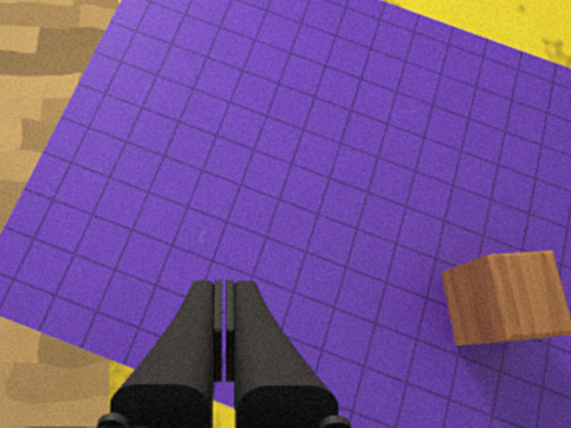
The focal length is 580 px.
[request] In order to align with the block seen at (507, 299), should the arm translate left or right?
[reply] Right.
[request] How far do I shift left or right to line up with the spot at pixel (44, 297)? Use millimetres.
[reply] Left: 70 mm.
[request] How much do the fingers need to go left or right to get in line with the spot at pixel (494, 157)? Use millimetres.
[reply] Right: 124 mm.
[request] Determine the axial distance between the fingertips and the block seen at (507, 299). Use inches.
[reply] 2.1 in.
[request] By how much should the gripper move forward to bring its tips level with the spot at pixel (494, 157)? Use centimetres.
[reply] 13.3 cm.
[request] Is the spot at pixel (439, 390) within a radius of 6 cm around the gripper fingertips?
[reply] No.
